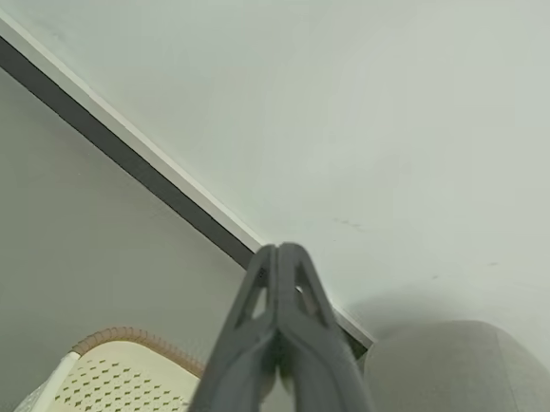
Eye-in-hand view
Which is nearer to us in this shot, the point at <32, 266> or the point at <473, 162>? -> the point at <32, 266>
What's the 3D distance the point at <278, 100> to the point at <99, 186>? -> 10.9 inches
What distance separates the point at <172, 262> from the camera? -> 27.1 inches
Tell me the distance between the camera and the point at <99, 186>. -> 25.6 inches
What distance separates the point at <132, 213> from the camera? -> 26.7 inches
what is distance of the point at <37, 141> to the camera -> 24.0 inches
How far from the point at <473, 162> is the point at <32, 266>? -> 23.3 inches
how far away is the point at <278, 100> from the camera in this shot -> 24.7 inches
